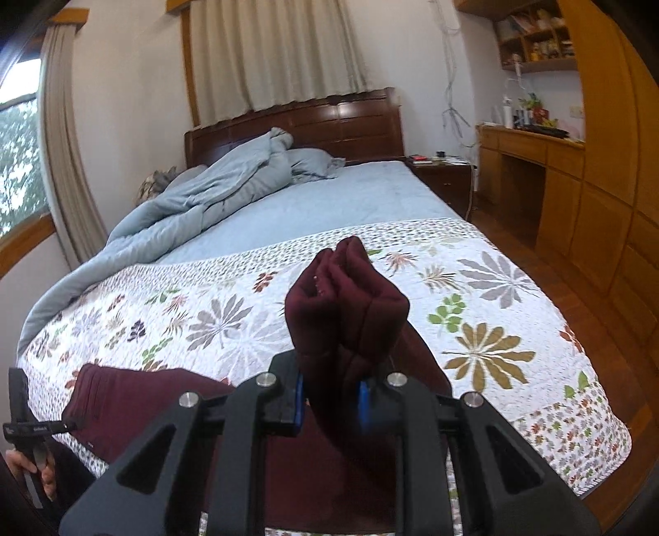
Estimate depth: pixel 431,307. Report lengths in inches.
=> That's 15.8 inches.
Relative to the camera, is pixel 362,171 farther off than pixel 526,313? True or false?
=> True.
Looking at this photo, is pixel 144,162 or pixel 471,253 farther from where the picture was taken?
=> Pixel 144,162, it's more distant.
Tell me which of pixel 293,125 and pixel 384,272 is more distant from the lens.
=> Pixel 293,125 lies farther out.
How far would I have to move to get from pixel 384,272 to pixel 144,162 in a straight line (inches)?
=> Just about 104.5 inches.
